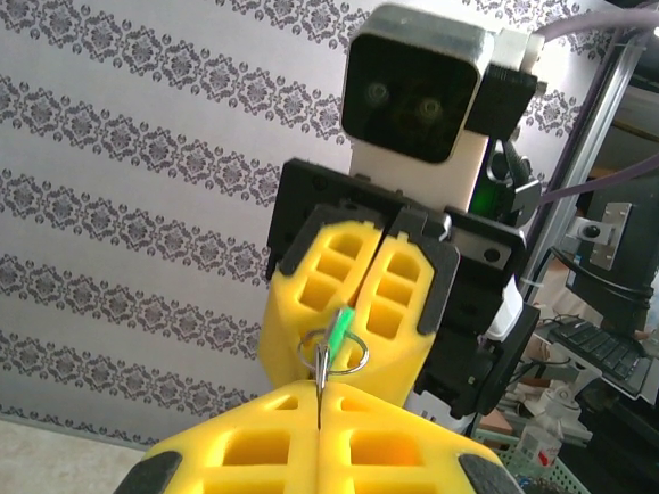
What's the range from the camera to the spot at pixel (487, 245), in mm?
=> About 182 mm
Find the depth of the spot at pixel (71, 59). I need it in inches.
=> About 25.3 in
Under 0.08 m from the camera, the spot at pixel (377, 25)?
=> No
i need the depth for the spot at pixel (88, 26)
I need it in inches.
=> About 25.1 in
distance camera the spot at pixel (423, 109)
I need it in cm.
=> About 15.2 cm
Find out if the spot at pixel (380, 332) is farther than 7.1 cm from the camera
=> Yes
